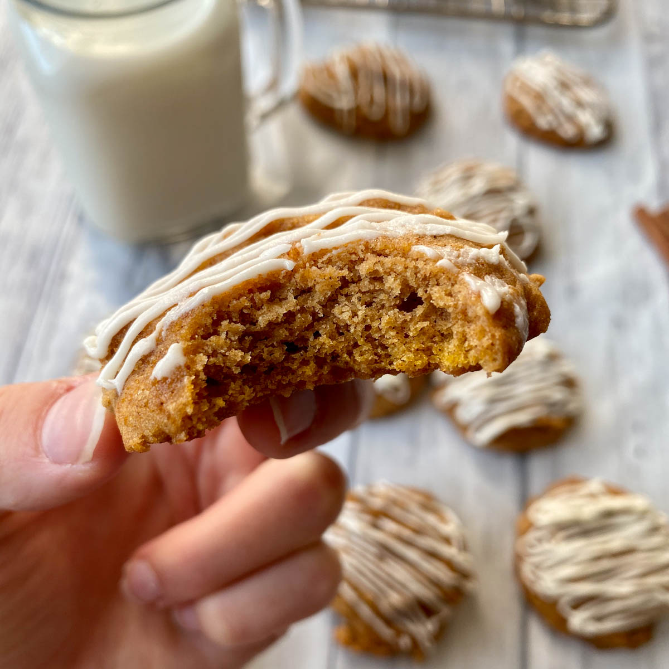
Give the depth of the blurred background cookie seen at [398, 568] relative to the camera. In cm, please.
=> 36.8 centimeters.
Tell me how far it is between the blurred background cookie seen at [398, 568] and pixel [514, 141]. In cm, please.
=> 21.1 centimeters.
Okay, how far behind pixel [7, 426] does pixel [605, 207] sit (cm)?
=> 20.7 centimeters.
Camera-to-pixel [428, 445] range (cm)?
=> 40.4 centimeters.
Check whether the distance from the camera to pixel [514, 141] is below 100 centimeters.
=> Yes.
